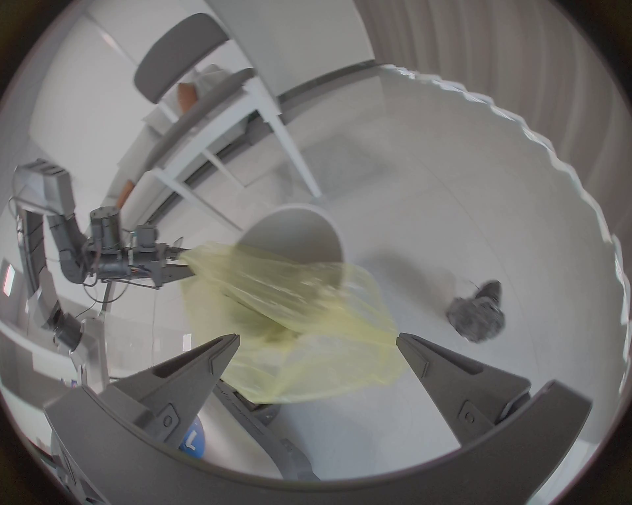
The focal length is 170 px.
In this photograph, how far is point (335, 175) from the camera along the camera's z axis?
617 mm

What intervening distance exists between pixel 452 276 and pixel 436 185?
0.949ft

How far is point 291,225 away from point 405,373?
0.39 metres

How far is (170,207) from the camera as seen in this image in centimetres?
141.0

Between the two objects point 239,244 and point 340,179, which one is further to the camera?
point 340,179

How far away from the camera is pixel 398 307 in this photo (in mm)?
362

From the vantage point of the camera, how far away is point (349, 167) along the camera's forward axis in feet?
2.00

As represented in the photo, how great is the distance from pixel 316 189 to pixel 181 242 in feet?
3.12

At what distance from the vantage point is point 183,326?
25.66 inches

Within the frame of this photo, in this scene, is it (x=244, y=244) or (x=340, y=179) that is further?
(x=340, y=179)

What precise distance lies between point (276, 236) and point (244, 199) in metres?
0.60

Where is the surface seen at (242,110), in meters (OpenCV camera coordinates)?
(-0.173, -0.337, 0.312)

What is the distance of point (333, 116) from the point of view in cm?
85.5

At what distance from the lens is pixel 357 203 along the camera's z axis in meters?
0.52

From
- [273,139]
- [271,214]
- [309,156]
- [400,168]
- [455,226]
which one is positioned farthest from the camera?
[273,139]

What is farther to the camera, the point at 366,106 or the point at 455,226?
the point at 366,106

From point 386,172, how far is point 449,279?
0.40 m

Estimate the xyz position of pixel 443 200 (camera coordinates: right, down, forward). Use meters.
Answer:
(0.370, -0.153, 0.414)

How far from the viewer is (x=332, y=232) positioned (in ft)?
0.80

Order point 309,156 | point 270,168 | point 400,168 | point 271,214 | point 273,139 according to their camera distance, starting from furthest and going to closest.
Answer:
point 273,139 > point 270,168 > point 309,156 > point 400,168 > point 271,214

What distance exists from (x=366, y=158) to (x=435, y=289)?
0.52 m

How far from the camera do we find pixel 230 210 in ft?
2.69

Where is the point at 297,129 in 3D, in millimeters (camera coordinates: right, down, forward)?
(-115, -782, 936)
